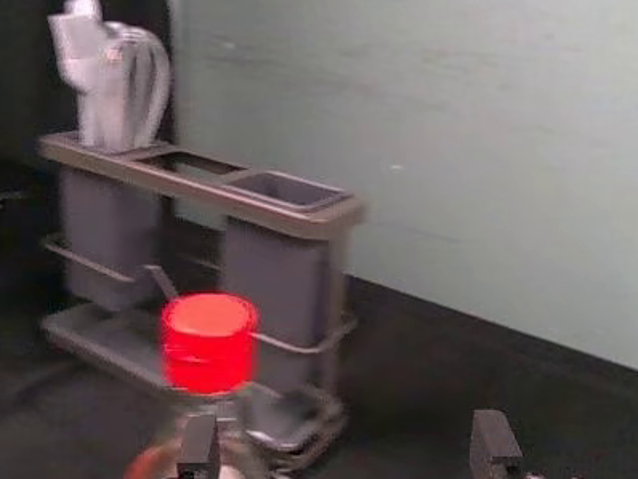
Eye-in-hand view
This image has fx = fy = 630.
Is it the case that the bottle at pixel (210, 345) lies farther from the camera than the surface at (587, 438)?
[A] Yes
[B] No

B

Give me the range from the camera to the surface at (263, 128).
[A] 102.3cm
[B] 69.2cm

A

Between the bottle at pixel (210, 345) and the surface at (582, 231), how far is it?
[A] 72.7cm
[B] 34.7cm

A

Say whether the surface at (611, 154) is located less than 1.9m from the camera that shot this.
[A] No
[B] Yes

B

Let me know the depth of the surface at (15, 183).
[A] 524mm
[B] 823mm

B

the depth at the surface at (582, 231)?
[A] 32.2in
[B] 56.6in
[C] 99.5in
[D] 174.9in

A

